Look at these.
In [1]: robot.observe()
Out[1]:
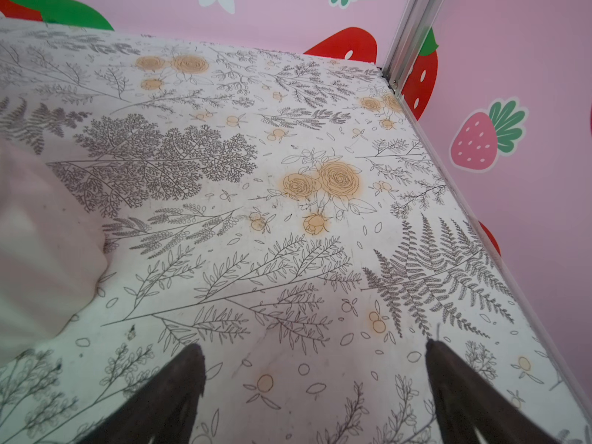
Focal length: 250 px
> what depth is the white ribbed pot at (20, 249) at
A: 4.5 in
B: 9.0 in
A
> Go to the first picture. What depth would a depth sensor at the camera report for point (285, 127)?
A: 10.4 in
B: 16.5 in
A
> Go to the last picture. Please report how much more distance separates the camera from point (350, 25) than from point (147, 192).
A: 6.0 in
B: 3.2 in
A
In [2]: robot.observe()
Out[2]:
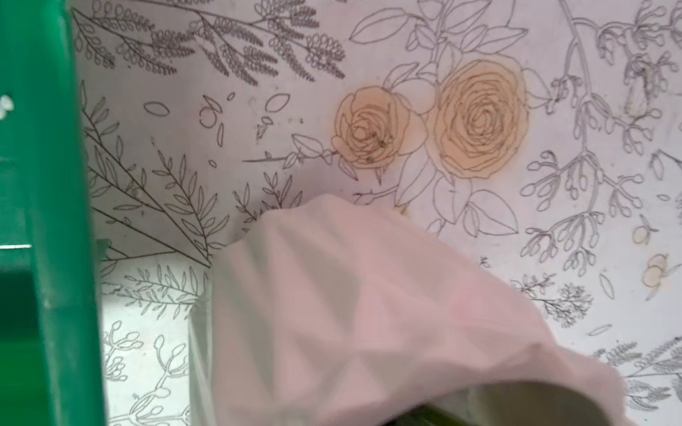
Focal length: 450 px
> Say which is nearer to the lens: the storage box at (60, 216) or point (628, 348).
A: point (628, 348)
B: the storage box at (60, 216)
B
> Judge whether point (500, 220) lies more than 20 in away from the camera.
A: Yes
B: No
B
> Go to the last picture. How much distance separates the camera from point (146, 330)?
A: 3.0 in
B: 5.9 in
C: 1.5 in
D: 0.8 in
B
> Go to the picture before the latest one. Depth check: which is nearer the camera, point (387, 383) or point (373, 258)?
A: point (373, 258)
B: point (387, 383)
B
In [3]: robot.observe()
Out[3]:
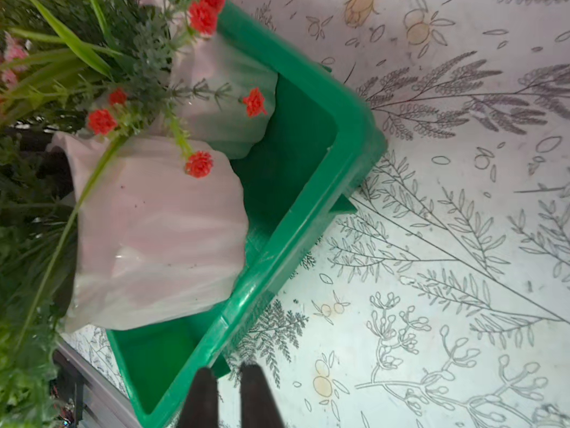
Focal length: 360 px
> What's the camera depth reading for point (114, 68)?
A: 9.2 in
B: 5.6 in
B
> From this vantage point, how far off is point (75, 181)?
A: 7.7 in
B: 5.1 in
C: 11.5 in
B
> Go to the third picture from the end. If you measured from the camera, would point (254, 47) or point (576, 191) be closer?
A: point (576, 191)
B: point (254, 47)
A
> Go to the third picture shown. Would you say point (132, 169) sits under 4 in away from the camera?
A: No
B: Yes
A
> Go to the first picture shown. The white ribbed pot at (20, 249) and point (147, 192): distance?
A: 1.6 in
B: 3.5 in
B
